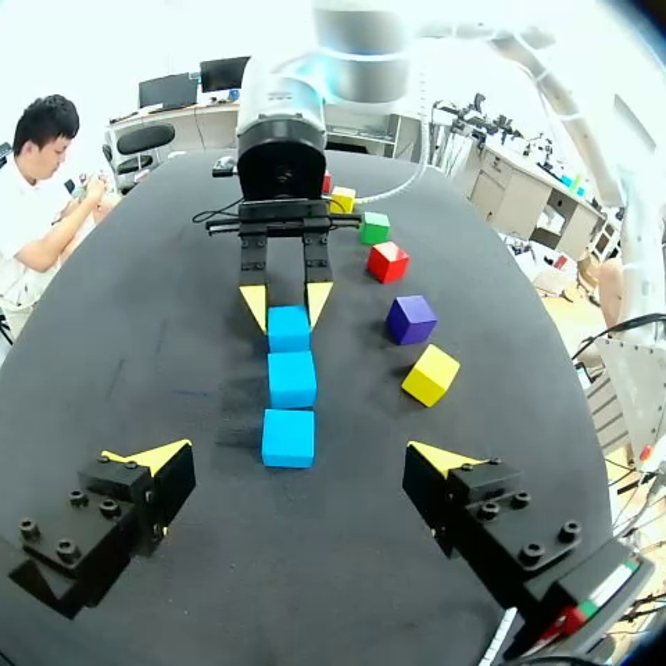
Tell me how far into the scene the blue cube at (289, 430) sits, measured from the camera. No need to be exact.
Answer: 17 centimeters.
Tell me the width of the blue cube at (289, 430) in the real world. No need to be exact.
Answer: 3 centimeters.
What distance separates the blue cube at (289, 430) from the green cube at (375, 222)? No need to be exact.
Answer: 27 centimeters.
